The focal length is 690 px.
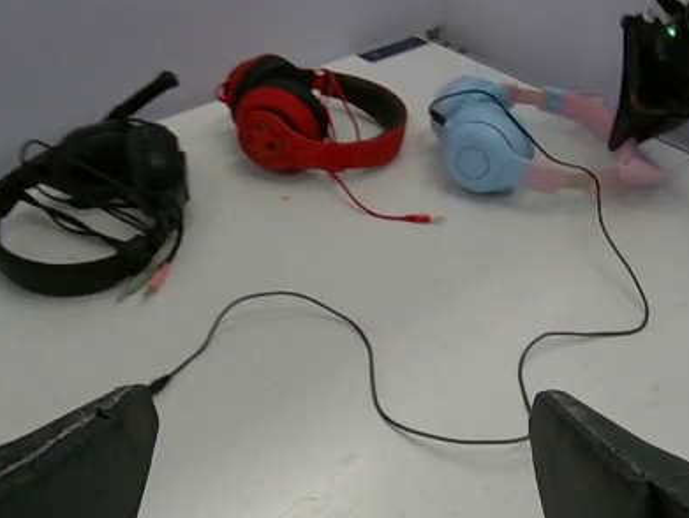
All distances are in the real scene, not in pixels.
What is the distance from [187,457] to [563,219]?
0.412 metres

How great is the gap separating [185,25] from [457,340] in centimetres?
47.6

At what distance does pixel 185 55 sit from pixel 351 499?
558 mm

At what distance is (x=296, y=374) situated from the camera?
509 millimetres

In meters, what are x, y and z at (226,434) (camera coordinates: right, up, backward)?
(-0.081, -0.120, -0.467)

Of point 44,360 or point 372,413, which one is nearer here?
point 372,413

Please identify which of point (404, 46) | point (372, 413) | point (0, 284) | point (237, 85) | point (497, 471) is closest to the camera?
point (497, 471)

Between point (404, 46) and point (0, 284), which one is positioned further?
point (404, 46)

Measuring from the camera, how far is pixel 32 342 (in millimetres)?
533

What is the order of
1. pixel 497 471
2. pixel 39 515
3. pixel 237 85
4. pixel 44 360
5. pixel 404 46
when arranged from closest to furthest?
pixel 39 515 → pixel 497 471 → pixel 44 360 → pixel 237 85 → pixel 404 46

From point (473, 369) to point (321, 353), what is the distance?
0.115 meters

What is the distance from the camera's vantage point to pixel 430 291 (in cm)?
58.2

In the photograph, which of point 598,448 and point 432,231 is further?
point 432,231

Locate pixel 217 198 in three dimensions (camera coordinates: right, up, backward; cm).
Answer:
(-12.3, 5.8, -68.9)

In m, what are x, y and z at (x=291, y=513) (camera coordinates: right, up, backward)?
(-0.033, -0.159, -0.419)

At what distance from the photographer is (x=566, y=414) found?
0.401 ft

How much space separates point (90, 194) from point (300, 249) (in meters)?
0.199

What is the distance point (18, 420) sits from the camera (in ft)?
1.561

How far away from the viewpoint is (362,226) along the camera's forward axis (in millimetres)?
652

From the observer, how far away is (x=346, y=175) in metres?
0.719

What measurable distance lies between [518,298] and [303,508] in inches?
10.21

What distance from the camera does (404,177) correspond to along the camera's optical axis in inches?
28.30

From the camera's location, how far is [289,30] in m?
0.872
